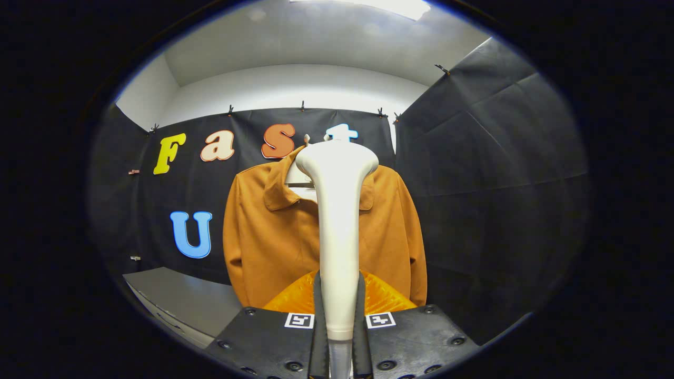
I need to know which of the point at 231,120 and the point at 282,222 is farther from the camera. point at 231,120
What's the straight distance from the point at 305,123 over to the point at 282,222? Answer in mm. 919
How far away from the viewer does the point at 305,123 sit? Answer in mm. 1016
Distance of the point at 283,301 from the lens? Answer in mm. 81
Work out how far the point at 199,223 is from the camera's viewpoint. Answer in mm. 724
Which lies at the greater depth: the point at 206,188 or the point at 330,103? point at 330,103
